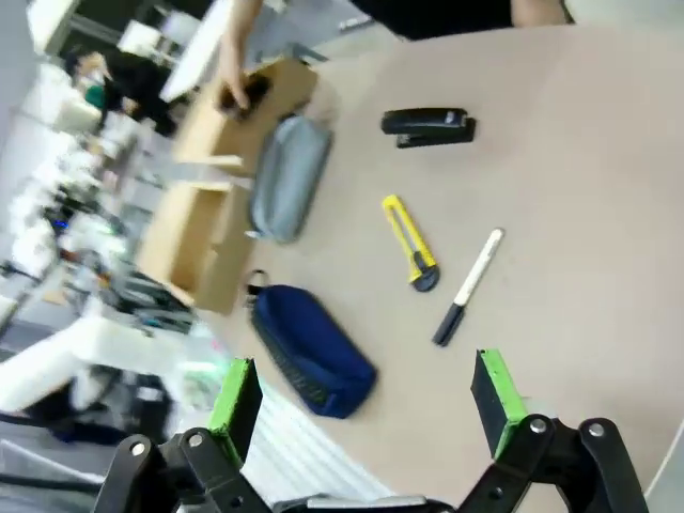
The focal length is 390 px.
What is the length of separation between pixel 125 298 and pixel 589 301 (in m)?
2.429

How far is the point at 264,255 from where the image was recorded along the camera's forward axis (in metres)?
0.701

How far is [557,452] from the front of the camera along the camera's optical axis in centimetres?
8.3

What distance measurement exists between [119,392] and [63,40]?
5020 millimetres

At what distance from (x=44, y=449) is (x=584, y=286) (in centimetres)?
417.9

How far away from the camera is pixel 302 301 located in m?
0.543

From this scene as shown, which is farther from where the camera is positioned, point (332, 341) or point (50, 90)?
point (50, 90)

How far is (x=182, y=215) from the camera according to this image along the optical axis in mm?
833

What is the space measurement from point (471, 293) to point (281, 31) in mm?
3680

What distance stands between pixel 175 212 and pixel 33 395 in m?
0.556

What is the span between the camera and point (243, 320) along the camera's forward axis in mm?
695

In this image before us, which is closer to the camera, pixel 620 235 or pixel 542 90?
pixel 620 235

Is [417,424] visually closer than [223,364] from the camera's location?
Yes

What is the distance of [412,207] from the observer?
0.486 meters

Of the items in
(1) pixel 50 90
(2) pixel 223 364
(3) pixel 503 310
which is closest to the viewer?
(3) pixel 503 310

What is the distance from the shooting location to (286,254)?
65.1 centimetres

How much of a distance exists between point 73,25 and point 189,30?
193.5cm

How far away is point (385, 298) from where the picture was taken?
1.574 ft

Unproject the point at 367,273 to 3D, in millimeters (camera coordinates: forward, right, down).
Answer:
(512, 33, 11)

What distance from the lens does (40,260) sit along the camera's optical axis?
2.752ft

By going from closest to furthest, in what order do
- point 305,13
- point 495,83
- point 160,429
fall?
point 495,83, point 160,429, point 305,13

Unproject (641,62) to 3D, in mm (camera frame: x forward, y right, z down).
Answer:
(292, 328, -221)

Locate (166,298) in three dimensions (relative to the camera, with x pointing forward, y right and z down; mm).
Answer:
(2486, -1201, 231)
